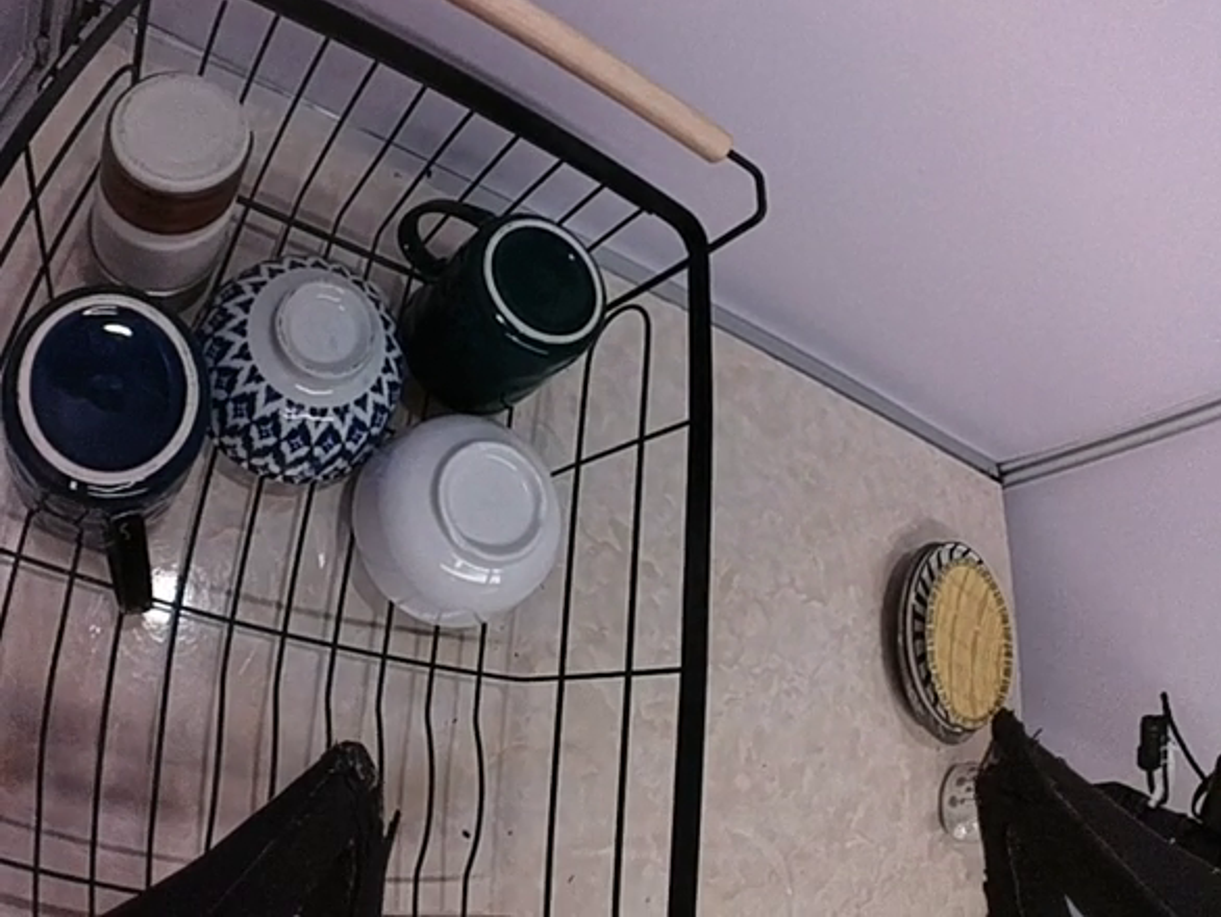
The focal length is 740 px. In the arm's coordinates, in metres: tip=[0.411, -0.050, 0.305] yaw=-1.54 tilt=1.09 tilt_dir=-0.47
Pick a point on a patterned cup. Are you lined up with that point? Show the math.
Patterned cup: at (303, 365)
Going straight down, the gripper lands at: (260, 725)
Gap right in the image ≈ -0.020 m, ignoring height (the point only appears right of the landing spot because of the viewpoint)
Gap up in the image ≈ 0.152 m
Image right, in the arm's axes = (cos(yaw), sin(yaw)) = (cos(-1.54), sin(-1.54)) = (0.031, -1.000)
Image up, in the arm's axes = (-sin(yaw), cos(yaw)) = (1.000, 0.031)
Move = gap right * image right + gap up * image up = -0.020 * (0.031, -1.000) + 0.152 * (1.000, 0.031) = (0.151, 0.025) m
Target = tip + move = (0.411, -0.050) + (0.151, 0.025) = (0.562, -0.025) m
Length of the move = sqrt(0.151^2 + 0.025^2) = 0.153 m
Lined up (within 0.02 m)? 0.153 >= 0.02, so no
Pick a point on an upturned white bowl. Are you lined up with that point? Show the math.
Upturned white bowl: at (455, 522)
Going straight down, the gripper lands at: (260, 725)
Gap right in the image ≈ 0.064 m
Gap up in the image ≈ 0.102 m
Image right, in the arm's axes = (cos(yaw), sin(yaw)) = (cos(-1.54), sin(-1.54)) = (0.031, -1.000)
Image up, in the arm's axes = (-sin(yaw), cos(yaw)) = (1.000, 0.031)
Move = gap right * image right + gap up * image up = 0.064 * (0.031, -1.000) + 0.102 * (1.000, 0.031) = (0.104, -0.061) m
Target = tip + move = (0.411, -0.050) + (0.104, -0.061) = (0.515, -0.111) m
Length of the move = sqrt(0.104^2 + (-0.061)^2) = 0.121 m
Lined up (within 0.02 m)? 0.121 >= 0.02, so no
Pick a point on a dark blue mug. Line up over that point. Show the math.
Dark blue mug: at (101, 397)
Going straight down, the gripper lands at: (260, 725)
Gap right in the image ≈ -0.098 m
Gap up in the image ≈ 0.101 m
Image right, in the arm's axes = (cos(yaw), sin(yaw)) = (cos(-1.54), sin(-1.54)) = (0.031, -1.000)
Image up, in the arm's axes = (-sin(yaw), cos(yaw)) = (1.000, 0.031)
Move = gap right * image right + gap up * image up = -0.098 * (0.031, -1.000) + 0.101 * (1.000, 0.031) = (0.098, 0.101) m
Target = tip + move = (0.411, -0.050) + (0.098, 0.101) = (0.509, 0.051) m
Length of the move = sqrt(0.098^2 + 0.101^2) = 0.141 m
Already lined up (within 0.02 m)? 0.141 >= 0.02, so no
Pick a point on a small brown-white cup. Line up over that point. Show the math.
Small brown-white cup: at (167, 178)
Going straight down, the gripper lands at: (260, 725)
Gap right in the image ≈ -0.104 m
Gap up in the image ≈ 0.197 m
Image right, in the arm's axes = (cos(yaw), sin(yaw)) = (cos(-1.54), sin(-1.54)) = (0.031, -1.000)
Image up, in the arm's axes = (-sin(yaw), cos(yaw)) = (1.000, 0.031)
Move = gap right * image right + gap up * image up = -0.104 * (0.031, -1.000) + 0.197 * (1.000, 0.031) = (0.194, 0.110) m
Target = tip + move = (0.411, -0.050) + (0.194, 0.110) = (0.605, 0.060) m
Length of the move = sqrt(0.194^2 + 0.110^2) = 0.223 m
Already lined up (within 0.02 m)? 0.223 >= 0.02, so no
